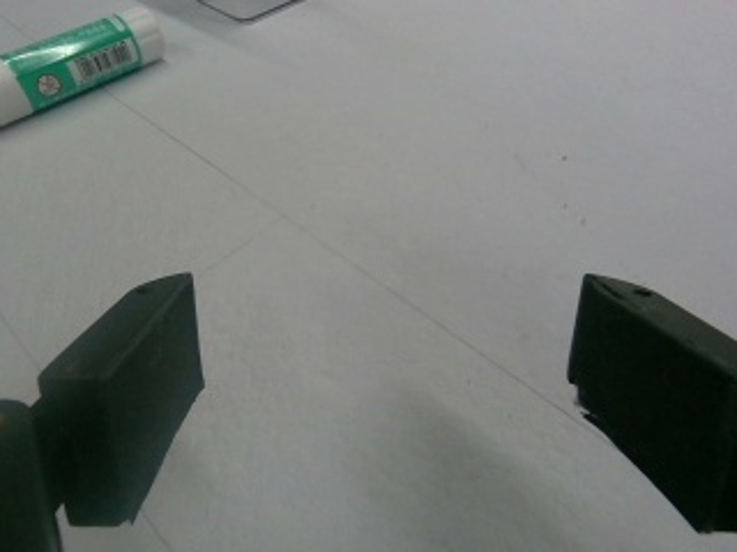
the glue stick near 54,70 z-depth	8.3 inches
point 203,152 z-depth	8.1 inches
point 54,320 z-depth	6.0 inches
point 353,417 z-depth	5.4 inches
